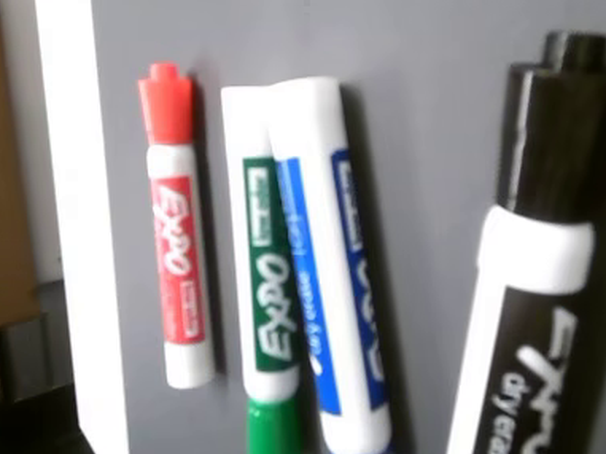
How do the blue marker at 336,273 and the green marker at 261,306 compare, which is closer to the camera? blue marker
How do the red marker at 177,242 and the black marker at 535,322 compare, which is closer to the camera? black marker
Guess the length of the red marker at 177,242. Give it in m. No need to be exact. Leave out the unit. 0.13
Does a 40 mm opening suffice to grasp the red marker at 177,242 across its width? Yes
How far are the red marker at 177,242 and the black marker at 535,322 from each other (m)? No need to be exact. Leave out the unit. 0.15
